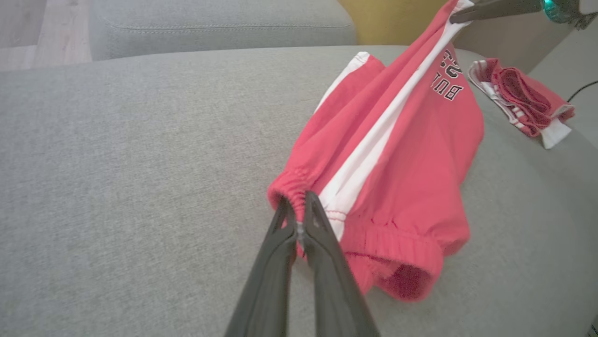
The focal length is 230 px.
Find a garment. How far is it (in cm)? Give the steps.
Position in the image: (536, 110)
Endpoints: (507, 116), (534, 79)
Apparent size = √((534 - 507)² + (116 - 79)²) = 46 px
Real size ≈ 7.2 cm
Depth = focal length · real size / apparent size = 230 · 7.2 / 46 = 36.0 cm
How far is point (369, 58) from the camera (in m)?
0.307
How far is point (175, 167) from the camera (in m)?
0.177
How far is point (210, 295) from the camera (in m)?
0.138
